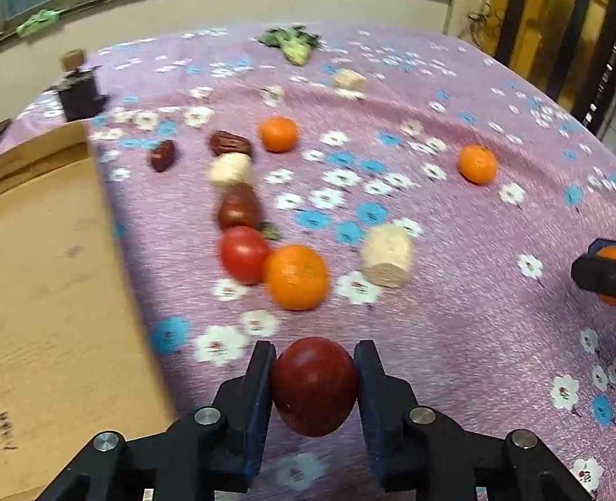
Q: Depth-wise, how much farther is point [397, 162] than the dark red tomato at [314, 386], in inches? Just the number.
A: 7
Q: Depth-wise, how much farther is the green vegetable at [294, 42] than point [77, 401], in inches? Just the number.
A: 13
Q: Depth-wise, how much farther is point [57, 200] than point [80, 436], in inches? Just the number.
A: 4
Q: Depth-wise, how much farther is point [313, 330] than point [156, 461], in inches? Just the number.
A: 4
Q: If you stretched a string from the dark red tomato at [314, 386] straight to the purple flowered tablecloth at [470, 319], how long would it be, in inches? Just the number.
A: 5
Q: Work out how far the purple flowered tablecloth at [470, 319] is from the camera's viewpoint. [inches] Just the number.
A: 7
